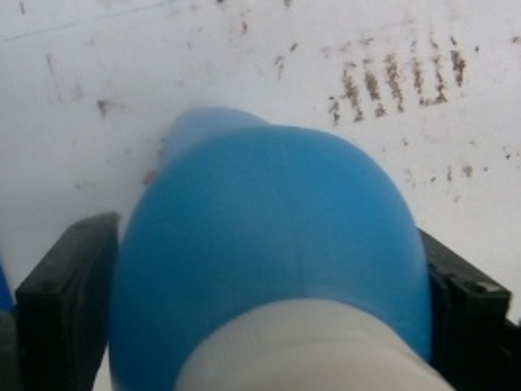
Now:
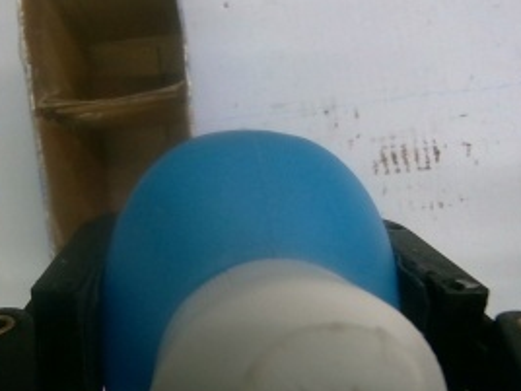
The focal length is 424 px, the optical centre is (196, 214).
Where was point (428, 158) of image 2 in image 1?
[442, 79]
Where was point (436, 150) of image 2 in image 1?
[458, 61]
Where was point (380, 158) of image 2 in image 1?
[342, 89]
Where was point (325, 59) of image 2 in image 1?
out of view
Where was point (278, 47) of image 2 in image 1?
out of view
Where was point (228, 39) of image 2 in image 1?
out of view
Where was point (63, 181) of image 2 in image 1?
out of view
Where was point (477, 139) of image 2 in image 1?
out of view
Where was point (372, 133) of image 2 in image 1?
[322, 37]
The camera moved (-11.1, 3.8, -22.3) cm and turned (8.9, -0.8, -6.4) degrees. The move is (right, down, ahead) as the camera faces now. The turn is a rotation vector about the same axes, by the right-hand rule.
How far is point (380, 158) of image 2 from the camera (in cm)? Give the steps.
Match in image 1: (342, 89)
Lens distortion: small
Without the rotation = (342, 89) rotated by (-8.9, 0.8, 6.4) degrees = (353, 174)
Disparity in x = 353 - 380 = -27 px
Pixels from centre = 353 - 196 = 157 px
Depth = (focal length * move right - pixels from centre * move ahead) / disparity = (424 * (-11.1) - 157 * (-22.3)) / (-27) = (-4706.4 - (-3501.1)) / (-27) = -1205.3 / (-27) = 44.6 cm
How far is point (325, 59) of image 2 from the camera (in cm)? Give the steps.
Match in image 1: out of view, so can't triangulate
Depth by eye ≈ 43.4 cm
